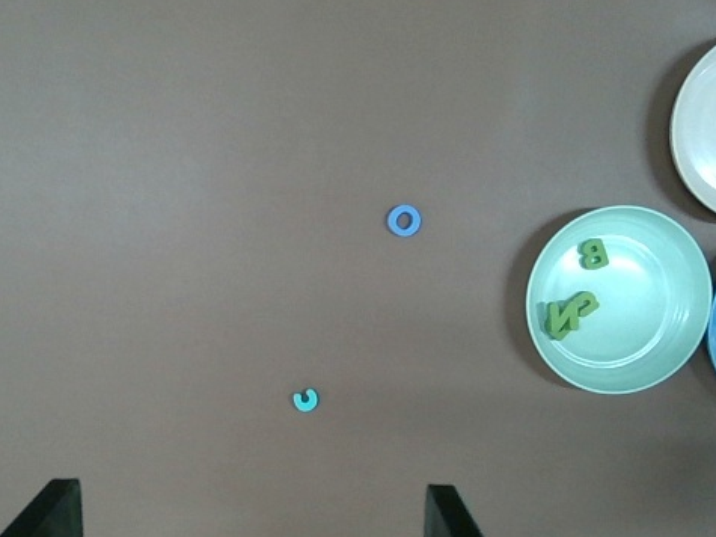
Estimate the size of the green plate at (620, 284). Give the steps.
True size ≈ 19.7 cm
Opposite edges: (619, 207), (619, 392)
Apparent size = 392 - 207 = 185 px
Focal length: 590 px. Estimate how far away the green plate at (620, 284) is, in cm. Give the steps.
Distance from the camera = focal length × true size / apparent size = 590 × 19.7 / 185 = 62.8 cm
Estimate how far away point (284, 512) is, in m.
0.641
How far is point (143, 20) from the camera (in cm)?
59.6
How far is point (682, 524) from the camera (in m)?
0.656
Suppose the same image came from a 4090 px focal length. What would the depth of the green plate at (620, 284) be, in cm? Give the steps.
Distance from the camera = focal length × true size / apparent size = 4090 × 19.7 / 185 = 435.5 cm
